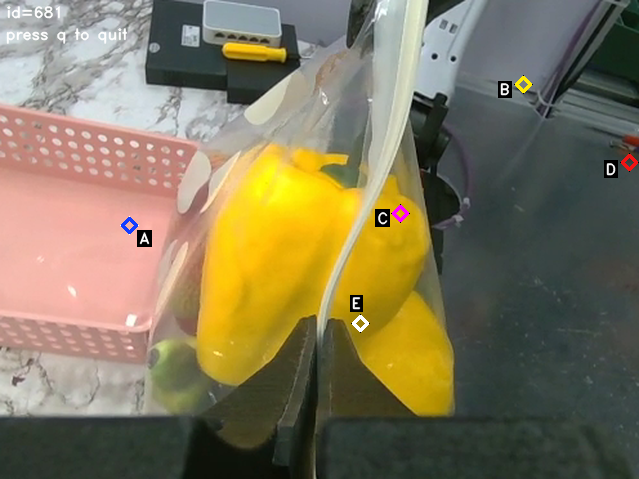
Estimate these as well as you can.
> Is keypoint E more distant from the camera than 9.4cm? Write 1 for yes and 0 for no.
1
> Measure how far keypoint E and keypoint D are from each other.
About 78.3cm
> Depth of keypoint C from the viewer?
About 16.3cm
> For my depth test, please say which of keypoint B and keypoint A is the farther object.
Keypoint B
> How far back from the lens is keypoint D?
About 77.2cm
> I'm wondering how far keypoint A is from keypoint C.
About 42.8cm
